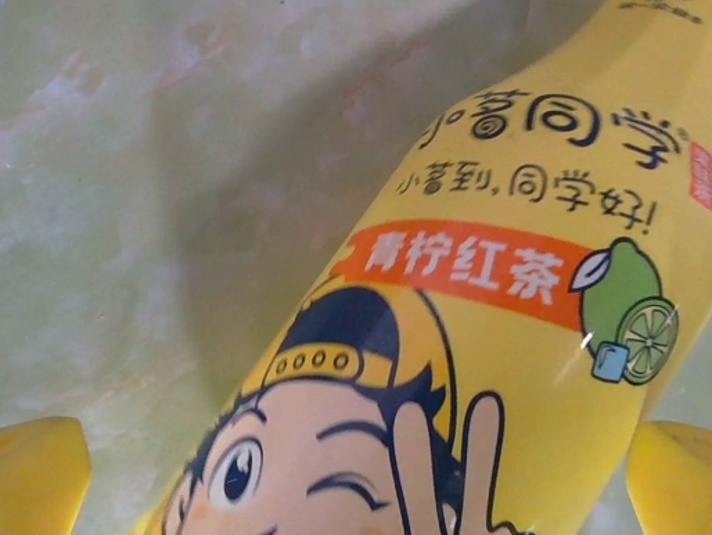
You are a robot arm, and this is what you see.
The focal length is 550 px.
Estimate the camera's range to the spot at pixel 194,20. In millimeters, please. 130
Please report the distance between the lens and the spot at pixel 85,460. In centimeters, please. 10
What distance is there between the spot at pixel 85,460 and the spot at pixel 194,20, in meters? 0.10
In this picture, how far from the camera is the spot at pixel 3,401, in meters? 0.13
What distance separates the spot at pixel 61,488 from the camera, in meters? 0.09
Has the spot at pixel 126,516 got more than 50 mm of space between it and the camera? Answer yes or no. Yes
